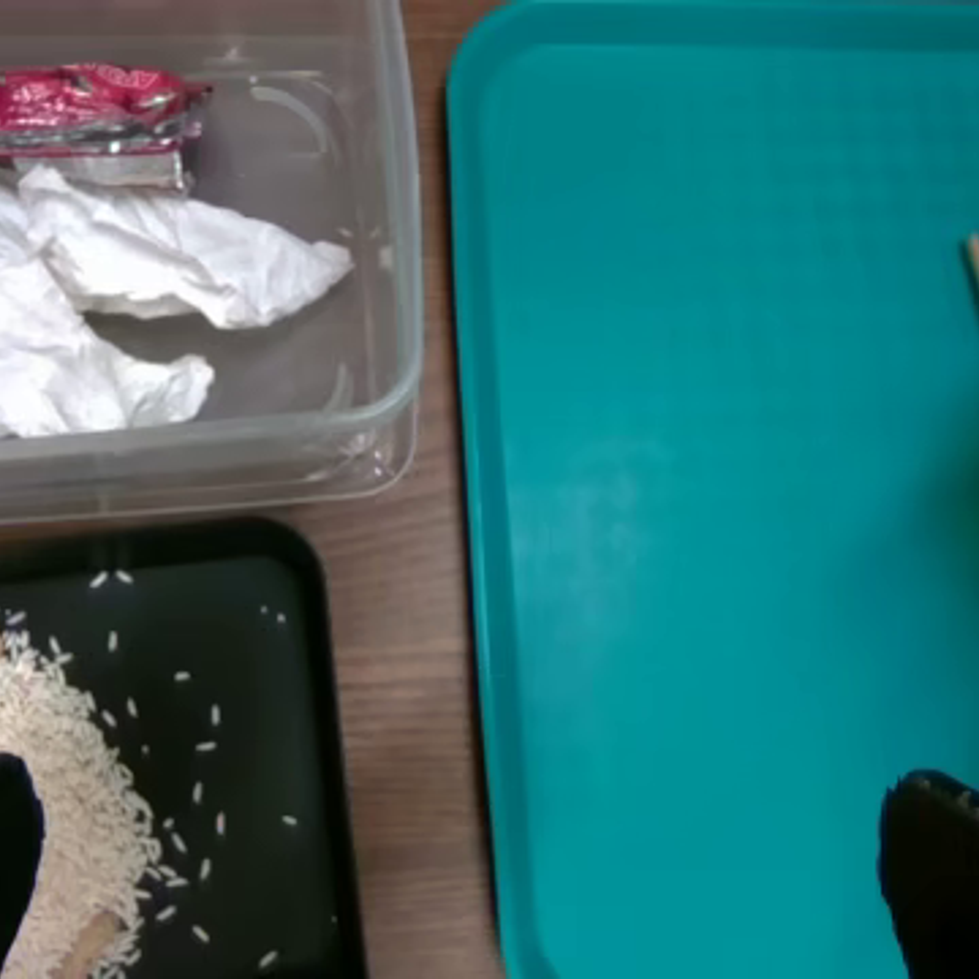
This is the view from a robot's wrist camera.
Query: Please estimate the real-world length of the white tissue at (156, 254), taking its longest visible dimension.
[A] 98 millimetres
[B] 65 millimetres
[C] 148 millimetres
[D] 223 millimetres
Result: [A] 98 millimetres
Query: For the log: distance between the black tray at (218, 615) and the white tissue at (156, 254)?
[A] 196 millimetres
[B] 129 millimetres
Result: [B] 129 millimetres
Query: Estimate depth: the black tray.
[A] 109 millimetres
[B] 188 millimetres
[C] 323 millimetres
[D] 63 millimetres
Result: [C] 323 millimetres
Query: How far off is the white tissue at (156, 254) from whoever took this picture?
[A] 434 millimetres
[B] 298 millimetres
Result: [B] 298 millimetres
